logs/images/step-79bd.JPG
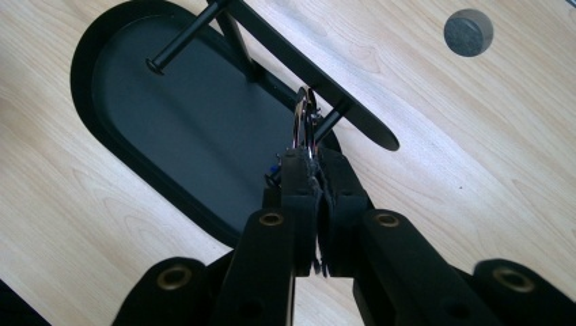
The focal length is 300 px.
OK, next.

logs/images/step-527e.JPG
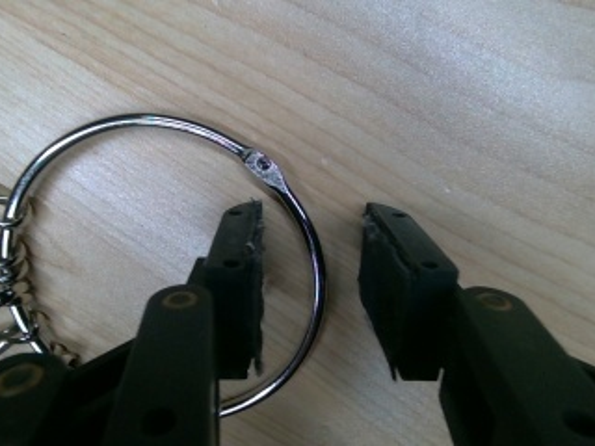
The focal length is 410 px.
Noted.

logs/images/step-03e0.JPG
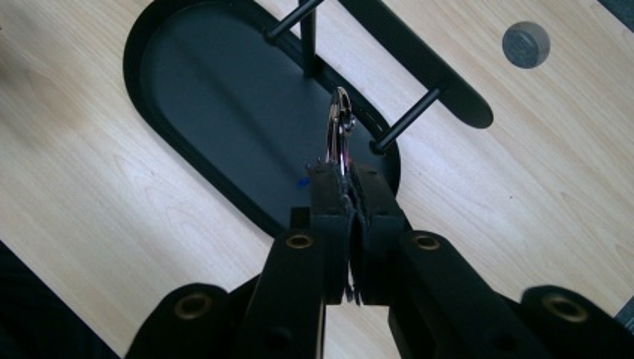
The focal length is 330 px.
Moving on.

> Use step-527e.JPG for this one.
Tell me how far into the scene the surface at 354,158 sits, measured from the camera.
10.7 cm.
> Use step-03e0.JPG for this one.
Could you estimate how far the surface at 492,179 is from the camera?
33.1 cm.
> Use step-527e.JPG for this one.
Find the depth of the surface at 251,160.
10.5 cm.
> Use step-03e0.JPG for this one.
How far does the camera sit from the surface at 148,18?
30.7 cm.
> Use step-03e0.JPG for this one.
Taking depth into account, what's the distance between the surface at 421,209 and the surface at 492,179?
8.0 cm.
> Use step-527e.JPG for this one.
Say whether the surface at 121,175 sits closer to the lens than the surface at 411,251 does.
No.
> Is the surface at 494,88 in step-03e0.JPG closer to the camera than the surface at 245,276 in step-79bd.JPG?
No.
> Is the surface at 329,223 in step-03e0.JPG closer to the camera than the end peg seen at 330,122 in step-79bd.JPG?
Yes.
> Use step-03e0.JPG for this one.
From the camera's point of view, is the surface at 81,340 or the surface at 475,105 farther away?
The surface at 81,340.
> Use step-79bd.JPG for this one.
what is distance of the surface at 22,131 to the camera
31.9 cm.
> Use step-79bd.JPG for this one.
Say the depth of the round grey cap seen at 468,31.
30.3 cm.
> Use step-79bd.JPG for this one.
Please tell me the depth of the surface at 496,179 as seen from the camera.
29.8 cm.
